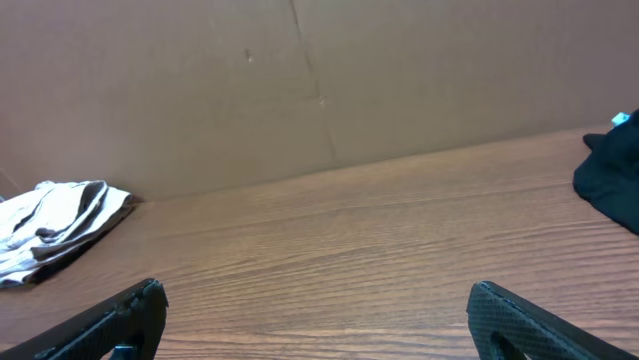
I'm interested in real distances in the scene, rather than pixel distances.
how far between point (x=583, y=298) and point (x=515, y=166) 0.26 meters
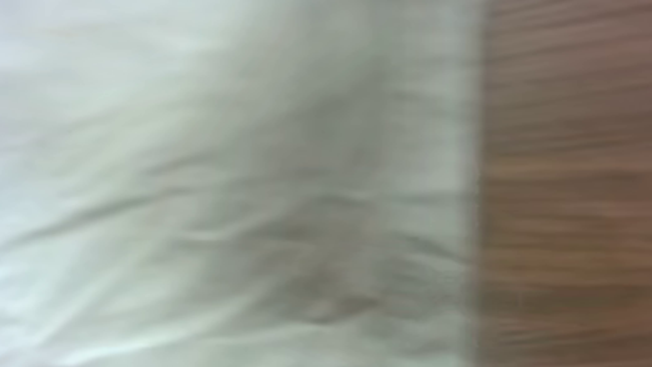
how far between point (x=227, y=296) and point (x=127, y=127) 0.08 meters
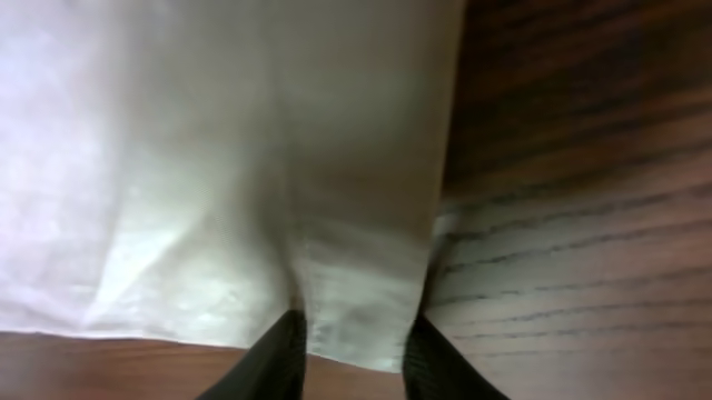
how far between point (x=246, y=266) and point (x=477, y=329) 0.06 meters
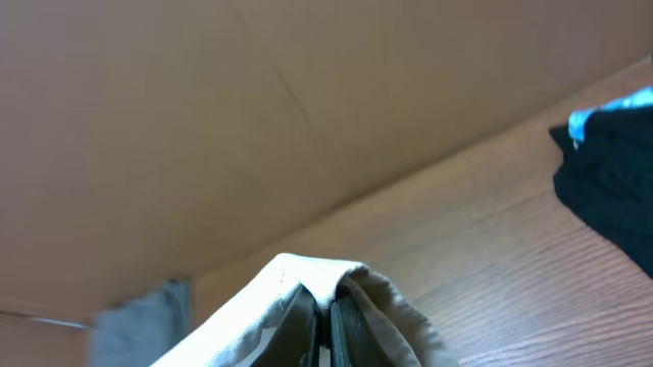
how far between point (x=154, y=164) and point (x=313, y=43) 0.34 meters
